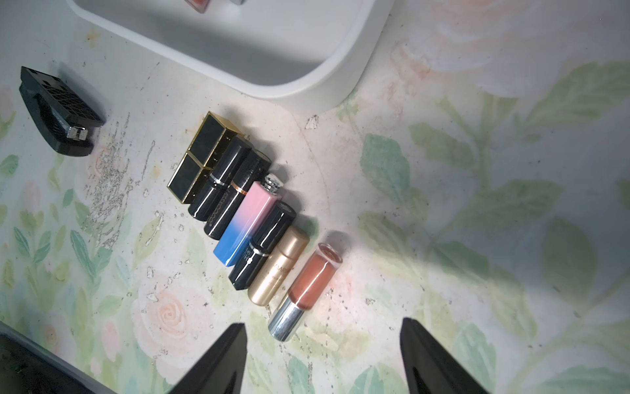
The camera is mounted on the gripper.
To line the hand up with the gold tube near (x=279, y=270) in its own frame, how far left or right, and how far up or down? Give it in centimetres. 3.1 cm left; 3.1 cm down
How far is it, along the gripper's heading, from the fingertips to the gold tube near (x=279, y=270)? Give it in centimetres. roughly 6.8 cm
